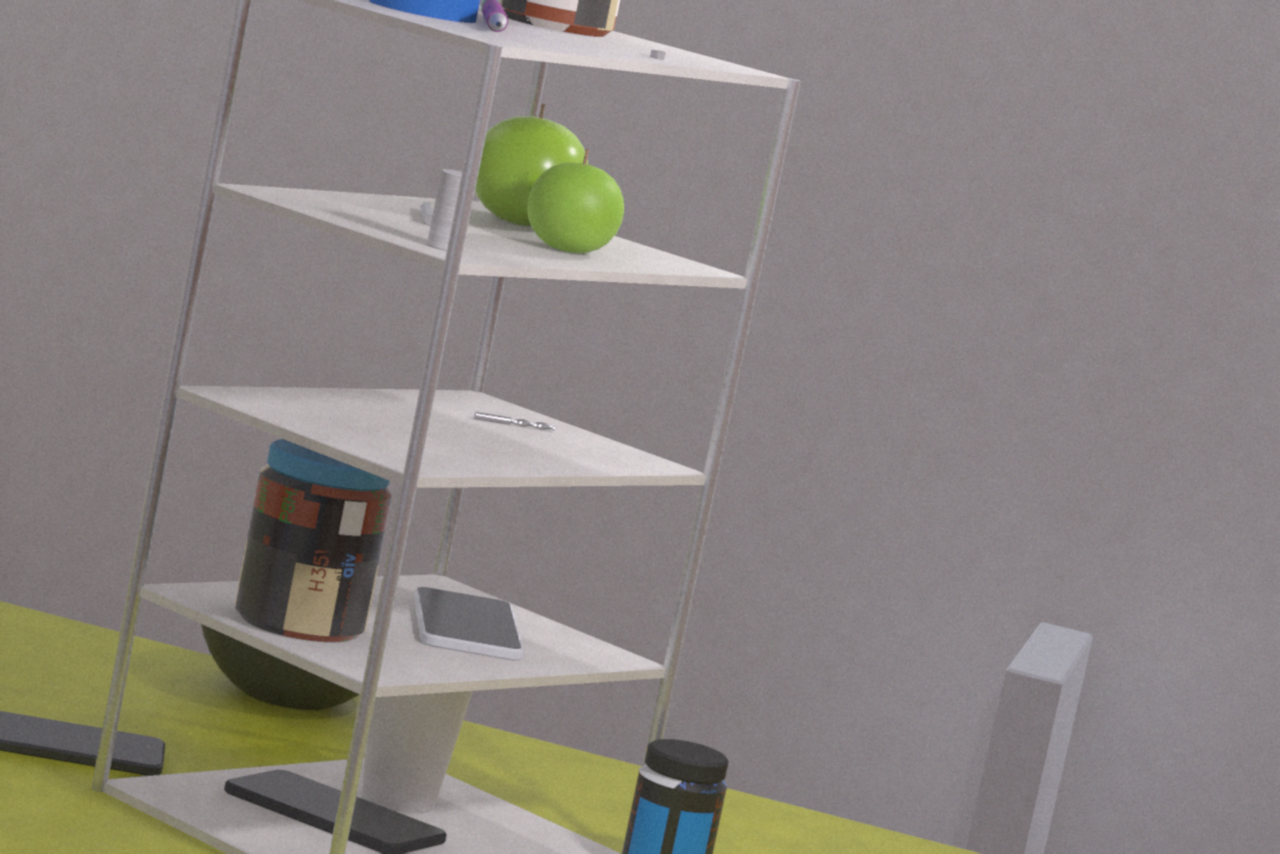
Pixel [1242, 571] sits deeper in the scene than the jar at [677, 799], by three hundred one centimetres.
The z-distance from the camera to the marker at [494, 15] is two hundred fifty centimetres.
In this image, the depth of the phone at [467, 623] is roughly two hundred sixty-seven centimetres.
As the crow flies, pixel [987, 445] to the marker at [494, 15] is three hundred thirty-five centimetres.
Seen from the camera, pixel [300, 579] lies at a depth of two hundred fifty-five centimetres.
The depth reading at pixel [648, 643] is six hundred one centimetres.
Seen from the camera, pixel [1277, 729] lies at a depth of five hundred sixty-five centimetres.
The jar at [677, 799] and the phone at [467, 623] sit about nineteen centimetres from each other.
